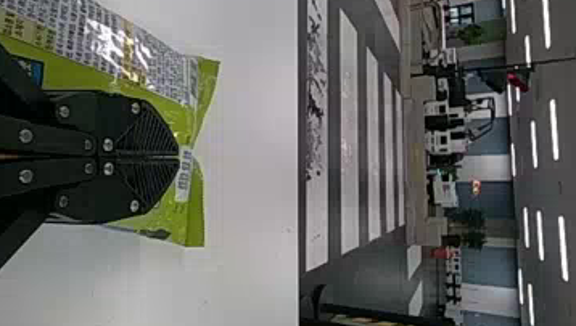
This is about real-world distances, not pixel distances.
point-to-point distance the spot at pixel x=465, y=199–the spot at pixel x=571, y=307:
696cm.
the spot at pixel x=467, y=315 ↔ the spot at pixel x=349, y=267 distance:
1195cm.
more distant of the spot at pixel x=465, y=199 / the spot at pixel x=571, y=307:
The spot at pixel x=465, y=199.
